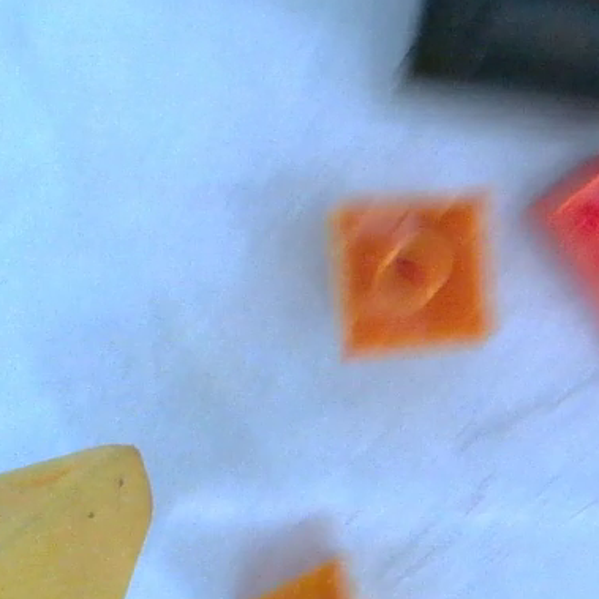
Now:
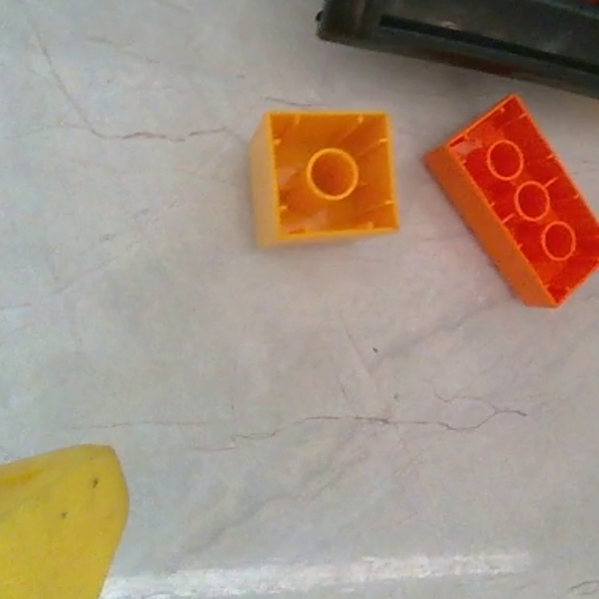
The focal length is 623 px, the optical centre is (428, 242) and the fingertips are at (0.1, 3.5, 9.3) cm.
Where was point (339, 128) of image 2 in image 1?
[422, 218]
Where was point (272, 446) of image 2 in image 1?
[348, 531]
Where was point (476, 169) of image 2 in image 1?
[590, 236]
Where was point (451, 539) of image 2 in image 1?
out of view
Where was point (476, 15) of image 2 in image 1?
out of view
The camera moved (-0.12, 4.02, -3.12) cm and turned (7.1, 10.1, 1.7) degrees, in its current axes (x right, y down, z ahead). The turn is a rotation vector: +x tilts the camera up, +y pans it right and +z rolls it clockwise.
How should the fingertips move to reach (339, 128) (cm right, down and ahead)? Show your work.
Match in image 1: (422, 218)
Lens distortion: small
Without the rotation = (422, 218) rotated by (-7.1, -10.1, -1.7) degrees = (311, 298)
Disparity in y = 298 - 128 = 170 px
Pixels from centre = 298 - 242 = 56 px
Depth = (focal length * move down - pixels from centre * move ahead) / disparity = (623 * 4.02 - 56 * (-3.12)) / 170 = (2504.46 - (-174.72)) / 170 = 2679.18 / 170 = 15.8 cm
Right of the camera = (x - centre x) * depth / focal length = (339 - 428) * 15.8 / 623 = -2.3 cm
Down from the camera = (y - centre y) * depth / focal length = (128 - 242) * 15.8 / 623 = -2.9 cm
Offset = (right, down, depth) - fingertips = (-2.3, -2.9, 15.8) - (0.1, 3.5, 9.3) = (-2.4, -6.4, 6.5) cm
If I closed now, would that point be between the fingertips? no
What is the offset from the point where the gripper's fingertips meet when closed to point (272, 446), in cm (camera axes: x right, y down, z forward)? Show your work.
Match in image 1: (348, 531)
Lens distortion: small
Without the rotation = (348, 531) rotated by (-7.1, -10.1, -1.7) degrees = (233, 650)
Disparity in y = 650 - 446 = 204 px
Pixels from centre = 650 - 242 = 408 px
Depth = (focal length * move down - pixels from centre * move ahead) / disparity = (623 * 4.02 - 408 * (-3.12)) / 204 = (2504.46 - (-1272.96)) / 204 = 3777.42 / 204 = 18.5 cm
Right of the camera = (x - centre x) * depth / focal length = (272 - 428) * 18.5 / 623 = -4.6 cm
Down from the camera = (y - centre y) * depth / focal length = (446 - 242) * 18.5 / 623 = 6.1 cm
Offset = (right, down, depth) - fingertips = (-4.6, 6.1, 18.5) - (0.1, 3.5, 9.3) = (-4.7, 2.6, 9.2) cm
If I closed now, would that point be between the fingertips? no
